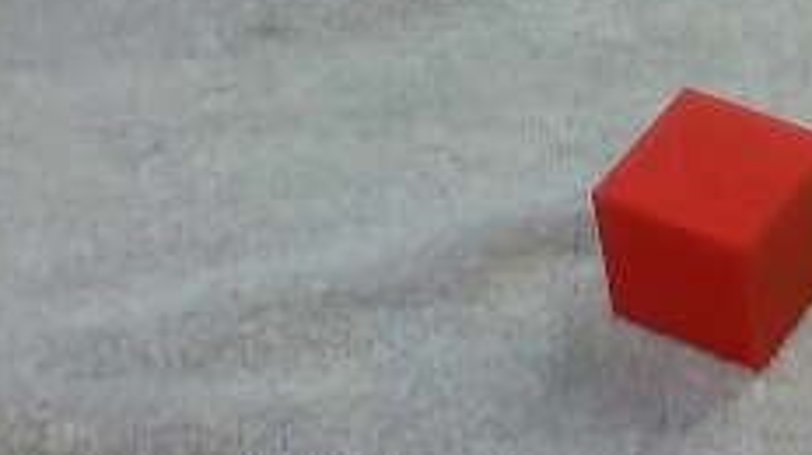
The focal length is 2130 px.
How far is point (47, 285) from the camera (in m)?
0.504
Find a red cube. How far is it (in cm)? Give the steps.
Position in the image: (722, 211)
Edge pixels: (674, 333), (764, 113)
Size in pixels = sqrt((764 - 674)^2 + (333 - 113)^2) = 238 px
Actual size: about 5.2 cm
Distance = focal length * actual size / size in pixels = 2130 * 5.2 / 238 = 46.5 cm
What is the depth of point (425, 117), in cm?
53.3
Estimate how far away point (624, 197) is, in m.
0.452
